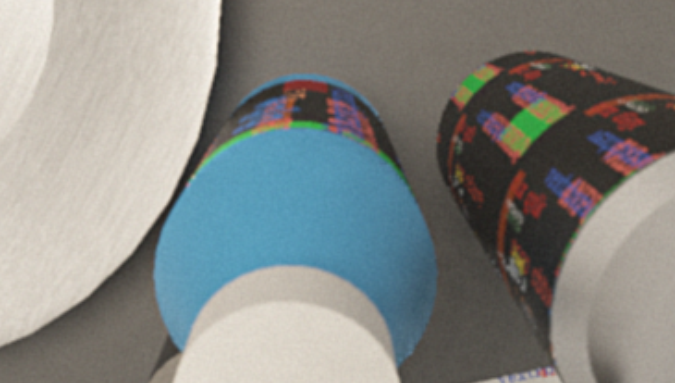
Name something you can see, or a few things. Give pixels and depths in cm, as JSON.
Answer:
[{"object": "bottle", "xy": [289, 330], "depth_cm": 10.0}]

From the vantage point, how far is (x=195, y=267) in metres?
0.13

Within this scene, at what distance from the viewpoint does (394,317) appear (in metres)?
0.12

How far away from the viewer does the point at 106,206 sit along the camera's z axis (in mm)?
229

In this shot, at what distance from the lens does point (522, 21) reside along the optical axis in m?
0.24

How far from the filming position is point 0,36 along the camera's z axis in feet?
0.75
